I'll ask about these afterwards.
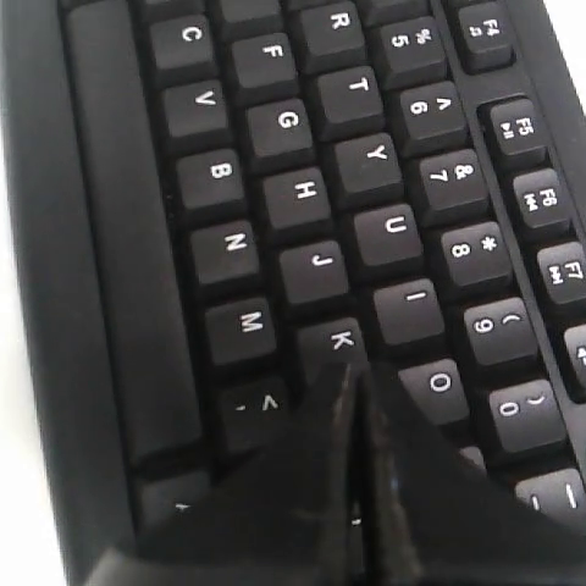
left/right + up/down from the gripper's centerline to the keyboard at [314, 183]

left by 0.010 m, up by 0.042 m

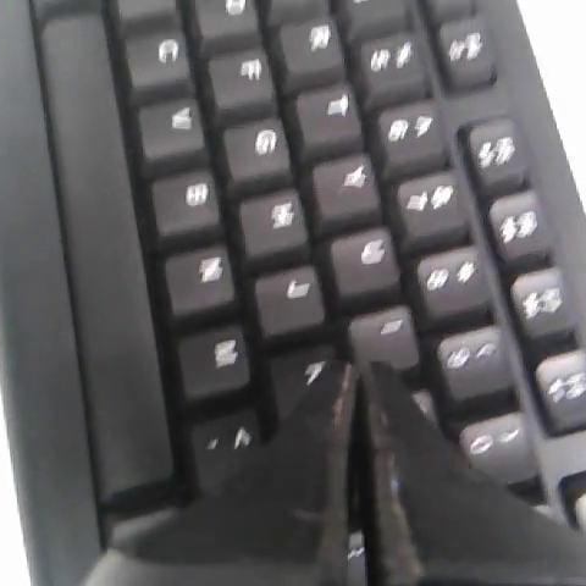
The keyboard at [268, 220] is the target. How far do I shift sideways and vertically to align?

left by 0.021 m, up by 0.034 m

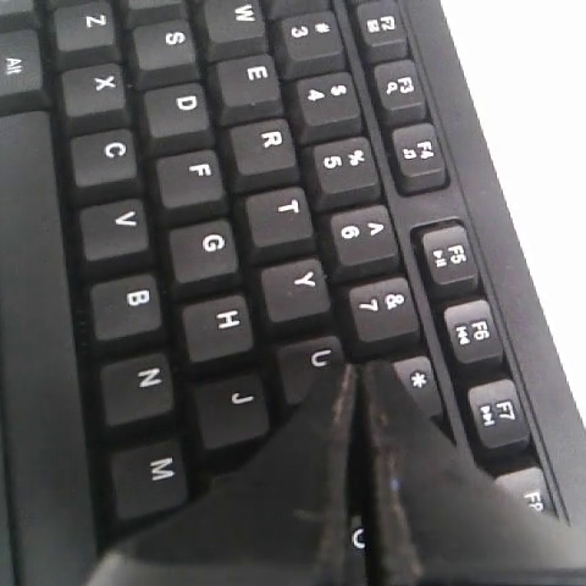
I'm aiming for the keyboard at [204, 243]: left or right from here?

left

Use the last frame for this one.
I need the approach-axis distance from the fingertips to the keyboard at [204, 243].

about 0.036 m

